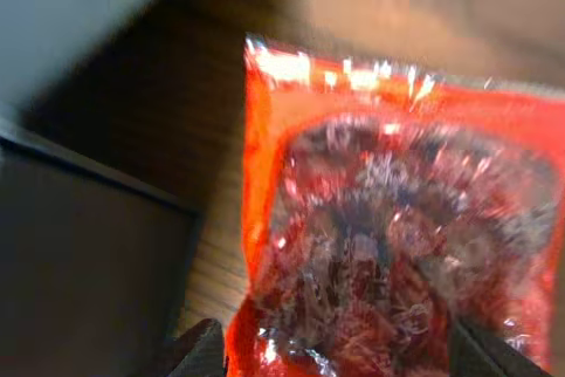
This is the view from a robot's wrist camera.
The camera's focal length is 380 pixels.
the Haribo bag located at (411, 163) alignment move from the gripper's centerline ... 2 centimeters right, then 4 centimeters up.
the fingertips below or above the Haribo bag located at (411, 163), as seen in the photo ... Below.
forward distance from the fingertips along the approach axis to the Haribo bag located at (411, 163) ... 3 centimeters.
